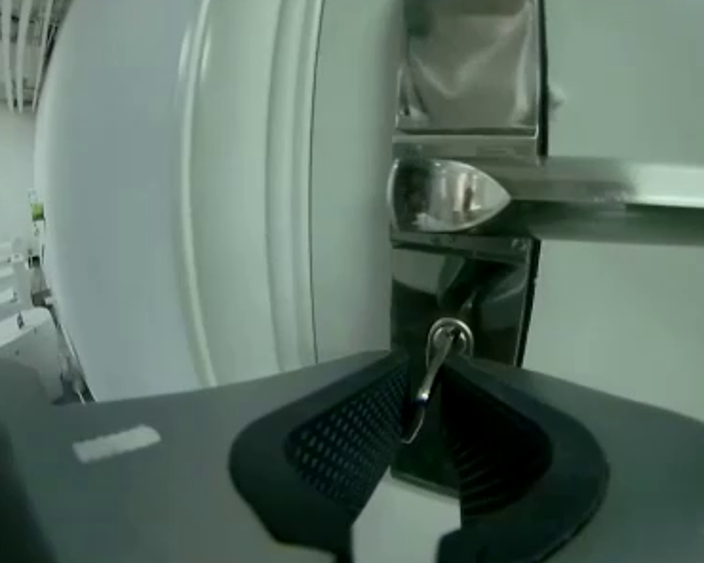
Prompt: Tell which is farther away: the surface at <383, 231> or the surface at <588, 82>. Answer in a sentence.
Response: The surface at <383, 231> is the farther one.

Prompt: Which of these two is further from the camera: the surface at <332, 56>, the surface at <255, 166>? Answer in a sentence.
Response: It would be the surface at <255, 166>.

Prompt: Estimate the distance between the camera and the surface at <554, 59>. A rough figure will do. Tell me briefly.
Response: Depth: 7 centimeters.

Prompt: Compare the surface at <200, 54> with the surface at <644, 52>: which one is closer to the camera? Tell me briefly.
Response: The surface at <644, 52>, it seems.

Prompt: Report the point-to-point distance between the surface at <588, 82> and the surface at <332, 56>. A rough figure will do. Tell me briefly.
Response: Estimated: 13 centimeters.

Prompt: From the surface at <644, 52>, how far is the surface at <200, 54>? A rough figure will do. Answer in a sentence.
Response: It comes to 26 centimeters.

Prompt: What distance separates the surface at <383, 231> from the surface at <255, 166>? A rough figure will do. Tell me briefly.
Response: About 9 centimeters apart.

